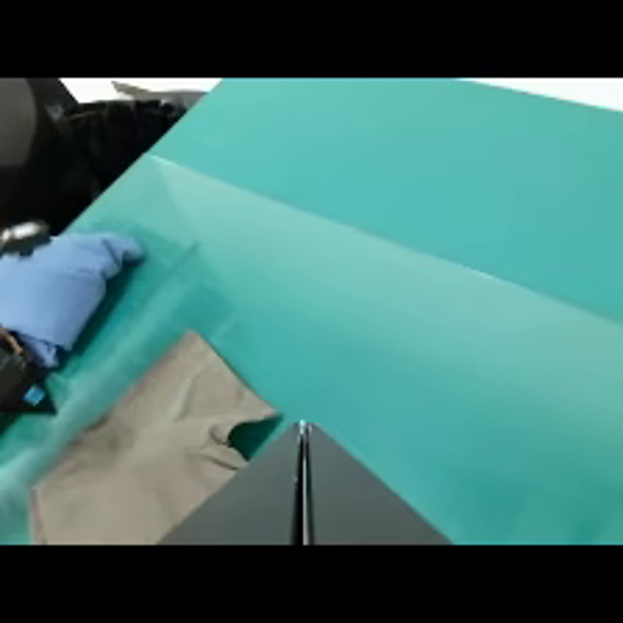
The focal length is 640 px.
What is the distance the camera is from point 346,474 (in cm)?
13.3

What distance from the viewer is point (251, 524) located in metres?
0.111

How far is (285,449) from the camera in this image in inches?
5.82

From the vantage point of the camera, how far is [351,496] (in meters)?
0.121

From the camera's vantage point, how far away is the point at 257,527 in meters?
0.110

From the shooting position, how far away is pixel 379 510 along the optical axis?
0.114 meters

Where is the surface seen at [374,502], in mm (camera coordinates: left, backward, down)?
(-19, -118, 29)

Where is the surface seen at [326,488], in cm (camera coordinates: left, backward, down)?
(-1.1, -12.5, 2.8)

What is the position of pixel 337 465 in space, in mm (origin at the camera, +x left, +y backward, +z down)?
(-15, -137, 26)

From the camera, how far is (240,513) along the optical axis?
0.115m

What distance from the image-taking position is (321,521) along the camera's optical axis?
11.0cm

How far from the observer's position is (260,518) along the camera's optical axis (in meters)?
0.113
